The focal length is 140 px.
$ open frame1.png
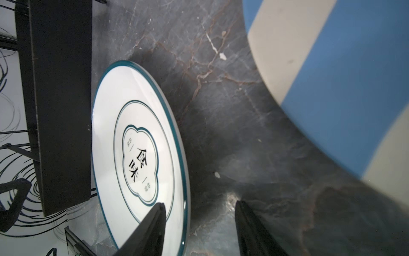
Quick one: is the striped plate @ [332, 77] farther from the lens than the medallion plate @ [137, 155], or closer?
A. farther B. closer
B

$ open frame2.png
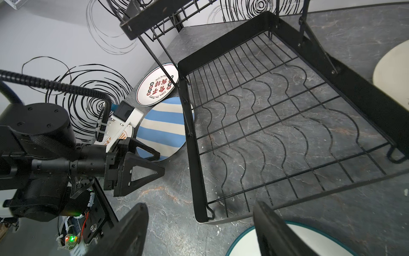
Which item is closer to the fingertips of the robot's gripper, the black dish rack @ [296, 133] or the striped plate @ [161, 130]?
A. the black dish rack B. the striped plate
A

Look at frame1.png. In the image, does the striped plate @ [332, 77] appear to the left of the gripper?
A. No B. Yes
A

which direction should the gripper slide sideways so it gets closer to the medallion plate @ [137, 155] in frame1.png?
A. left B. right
A

